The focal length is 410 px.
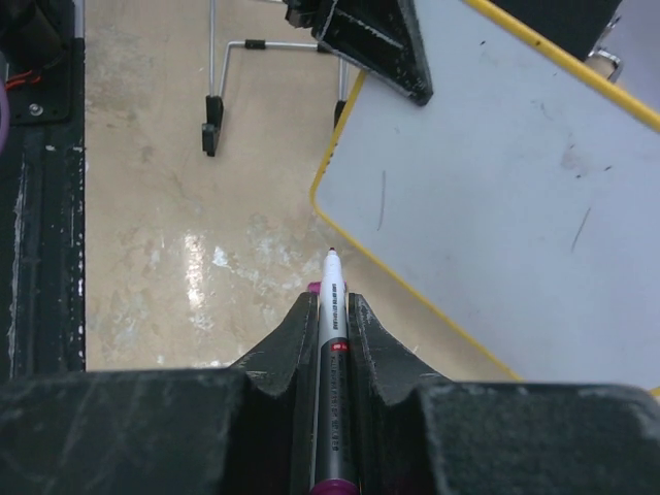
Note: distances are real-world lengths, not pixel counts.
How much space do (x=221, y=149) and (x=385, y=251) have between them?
0.252m

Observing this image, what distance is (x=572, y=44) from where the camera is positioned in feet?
1.598

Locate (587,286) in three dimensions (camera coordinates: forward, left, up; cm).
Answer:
(27.1, -16.8, -2.2)

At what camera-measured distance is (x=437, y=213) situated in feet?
1.001

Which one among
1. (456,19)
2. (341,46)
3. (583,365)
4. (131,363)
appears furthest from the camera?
(131,363)

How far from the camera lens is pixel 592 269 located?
264mm

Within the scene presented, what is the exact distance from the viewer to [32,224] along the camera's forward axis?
430mm

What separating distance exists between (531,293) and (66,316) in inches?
16.89

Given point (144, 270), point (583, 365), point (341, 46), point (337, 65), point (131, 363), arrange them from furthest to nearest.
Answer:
1. point (337, 65)
2. point (144, 270)
3. point (131, 363)
4. point (583, 365)
5. point (341, 46)

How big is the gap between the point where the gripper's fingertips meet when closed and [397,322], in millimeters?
286

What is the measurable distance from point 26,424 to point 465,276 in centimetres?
31.3

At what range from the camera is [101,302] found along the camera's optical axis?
41.2 centimetres

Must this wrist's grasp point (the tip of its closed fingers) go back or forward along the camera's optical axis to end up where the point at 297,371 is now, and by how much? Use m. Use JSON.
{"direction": "back", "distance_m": 0.071}

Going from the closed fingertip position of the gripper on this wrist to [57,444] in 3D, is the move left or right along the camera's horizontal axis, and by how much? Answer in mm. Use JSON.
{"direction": "left", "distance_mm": 20}

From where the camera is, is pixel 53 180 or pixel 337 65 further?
pixel 337 65

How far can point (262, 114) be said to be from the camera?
498 millimetres

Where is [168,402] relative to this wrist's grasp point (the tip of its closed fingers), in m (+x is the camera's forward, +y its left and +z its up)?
(-0.117, 0.012, 0.006)

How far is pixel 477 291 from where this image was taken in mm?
319

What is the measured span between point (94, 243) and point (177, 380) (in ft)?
1.542

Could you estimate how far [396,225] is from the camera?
0.331 metres

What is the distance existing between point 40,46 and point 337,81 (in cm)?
35.0

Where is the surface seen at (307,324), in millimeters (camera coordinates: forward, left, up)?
(108, 8, -19)

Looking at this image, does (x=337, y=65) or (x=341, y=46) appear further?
(x=337, y=65)

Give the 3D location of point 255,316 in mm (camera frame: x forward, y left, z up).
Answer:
(417, 85, -64)

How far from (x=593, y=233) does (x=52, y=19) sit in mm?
633

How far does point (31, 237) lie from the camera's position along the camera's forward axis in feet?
1.393

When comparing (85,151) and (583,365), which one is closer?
(583,365)
